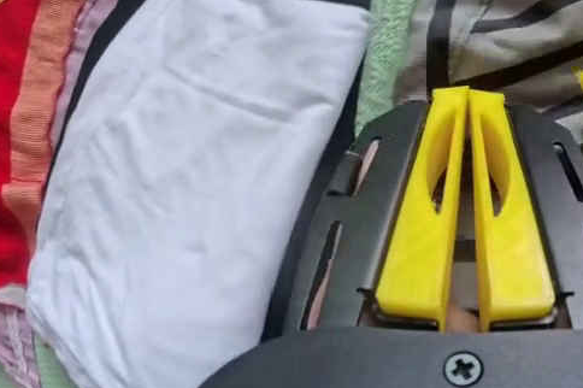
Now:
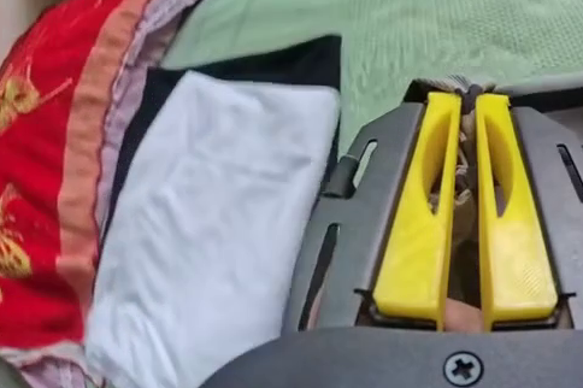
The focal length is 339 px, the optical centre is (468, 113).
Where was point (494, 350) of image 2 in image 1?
on the gripper
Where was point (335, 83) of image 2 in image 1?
[365, 2]
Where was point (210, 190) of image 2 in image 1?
[183, 121]
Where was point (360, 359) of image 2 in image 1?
on the gripper
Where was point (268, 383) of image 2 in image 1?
on the gripper
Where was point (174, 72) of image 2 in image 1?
out of view
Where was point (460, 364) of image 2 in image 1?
on the gripper
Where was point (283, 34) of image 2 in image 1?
out of view
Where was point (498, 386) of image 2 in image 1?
on the gripper
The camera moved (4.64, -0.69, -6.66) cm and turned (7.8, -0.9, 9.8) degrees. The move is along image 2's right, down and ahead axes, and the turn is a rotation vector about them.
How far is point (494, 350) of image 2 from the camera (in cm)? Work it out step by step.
In image 1: it moves with the camera, so can't triangulate
Depth ≈ 5.0 cm
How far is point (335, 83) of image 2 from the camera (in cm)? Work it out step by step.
In image 1: (365, 2)
Lens distortion: too large to triangulate
Depth ≈ 33.3 cm
